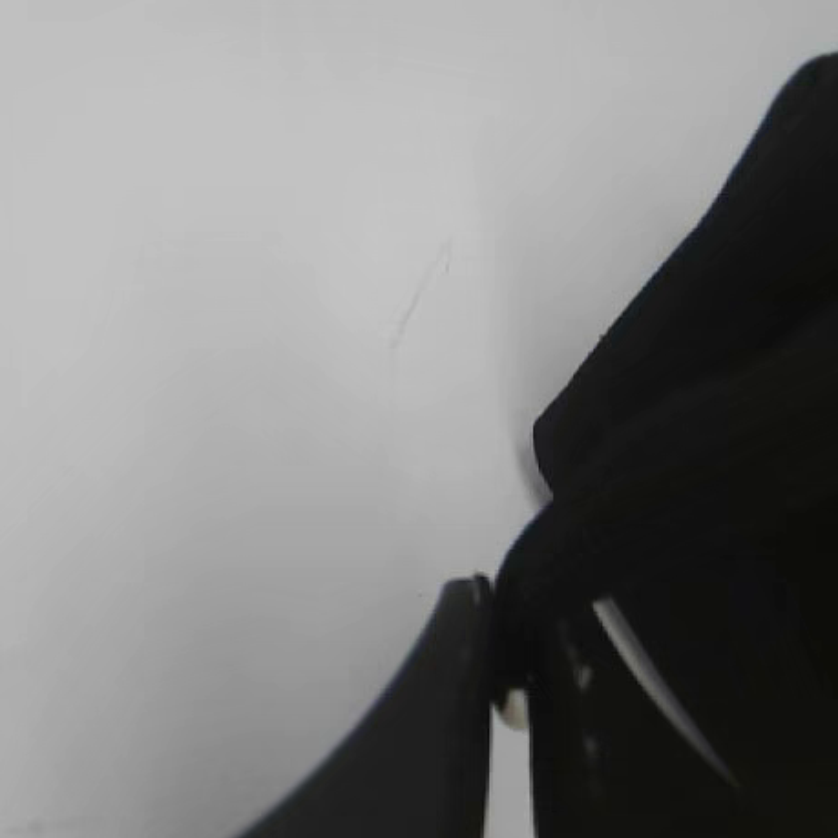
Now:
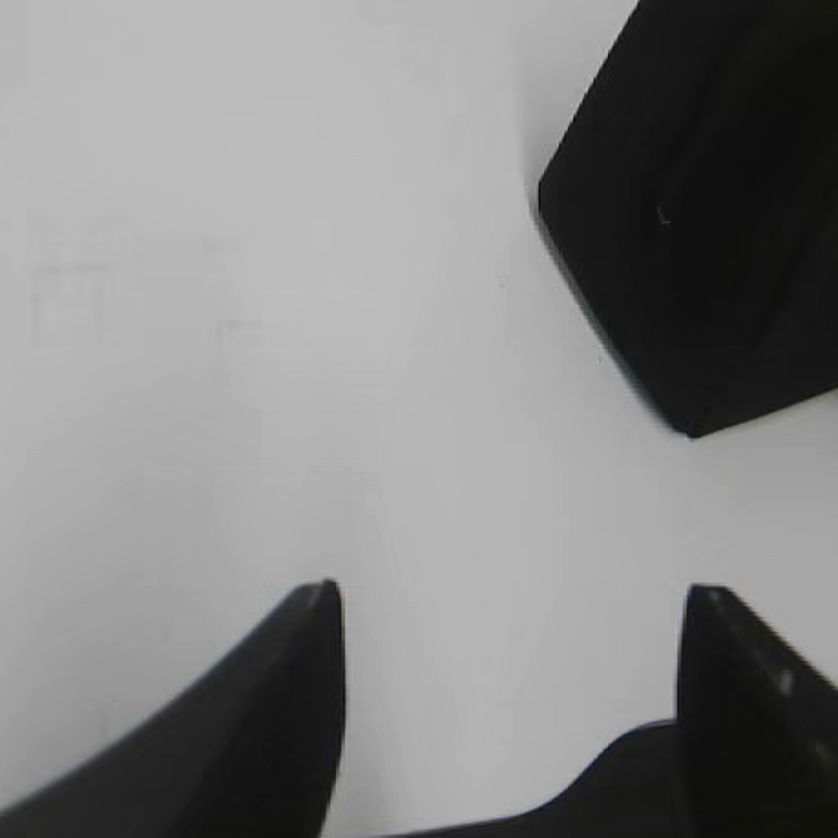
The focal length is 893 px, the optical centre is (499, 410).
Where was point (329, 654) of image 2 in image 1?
on the gripper
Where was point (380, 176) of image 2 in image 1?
[147, 434]
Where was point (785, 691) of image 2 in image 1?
on the gripper
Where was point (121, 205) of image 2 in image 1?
out of view
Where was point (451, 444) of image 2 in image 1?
out of view
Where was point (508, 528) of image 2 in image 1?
out of view
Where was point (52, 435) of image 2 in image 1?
out of view
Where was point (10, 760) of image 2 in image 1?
out of view
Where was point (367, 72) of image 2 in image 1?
[114, 245]
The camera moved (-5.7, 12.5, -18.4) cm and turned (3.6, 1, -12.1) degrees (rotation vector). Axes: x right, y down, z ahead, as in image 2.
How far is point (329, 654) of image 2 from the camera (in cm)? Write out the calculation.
Match in image 1: it moves with the camera, so can't triangulate
Depth ≈ 10.8 cm
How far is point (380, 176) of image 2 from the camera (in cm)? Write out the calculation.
Match in image 1: (147, 434)
Lens distortion: small
Without the rotation = (147, 434) rotated by (-3.6, -1, 12.1) degrees = (125, 414)
Parallax in x = 125 - 380 = -255 px
Pixels from centre = 125 - 499 = -374 px
Depth = (focal length × move right - pixels from centre × move ahead) / parallax = (893 × (-5.7) - (-374) × (-18.4)) / (-255) = (-5090.1 - 6881.6) / (-255) = -11971.7 / (-255) = 46.9 cm
